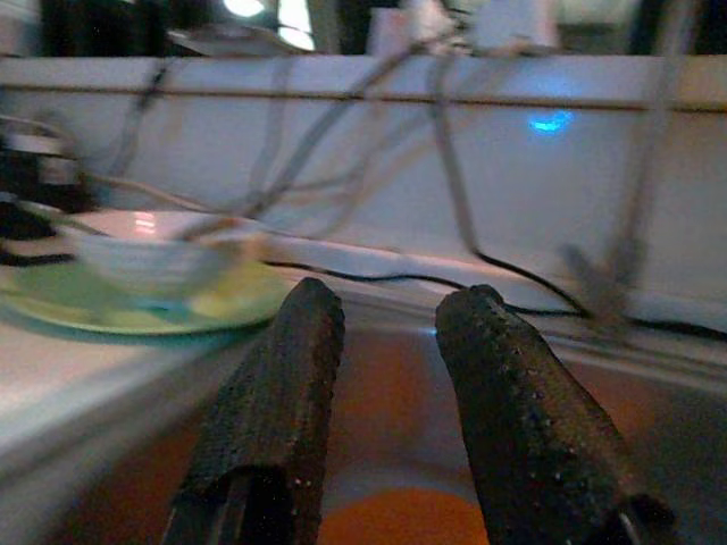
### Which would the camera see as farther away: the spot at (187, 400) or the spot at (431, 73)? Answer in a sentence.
The spot at (431, 73) is the more distant one.

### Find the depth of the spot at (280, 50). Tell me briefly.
Somewhere near 48.9 centimeters.

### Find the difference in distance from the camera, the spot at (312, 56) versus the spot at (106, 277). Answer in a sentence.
The spot at (312, 56) is 11.6 centimeters farther back.

